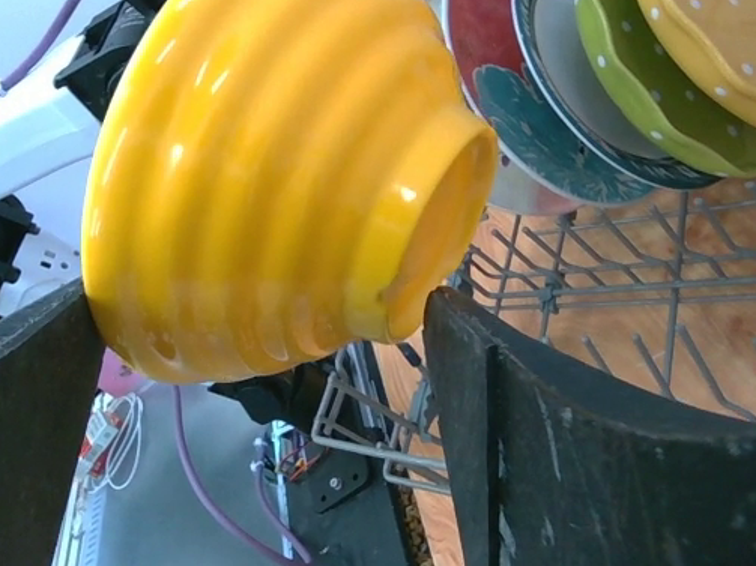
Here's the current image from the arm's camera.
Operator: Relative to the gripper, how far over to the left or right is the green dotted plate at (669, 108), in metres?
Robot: 0.213 to the right
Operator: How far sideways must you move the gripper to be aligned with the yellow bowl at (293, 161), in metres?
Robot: 0.007 to the right
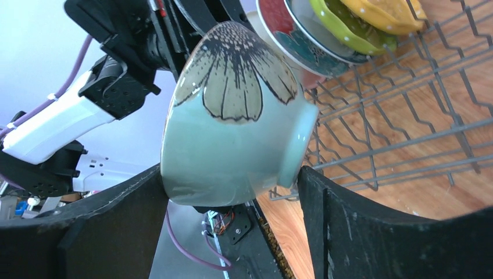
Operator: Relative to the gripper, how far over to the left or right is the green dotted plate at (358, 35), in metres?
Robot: 0.173 to the right
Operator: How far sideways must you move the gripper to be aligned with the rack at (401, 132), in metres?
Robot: 0.256 to the right
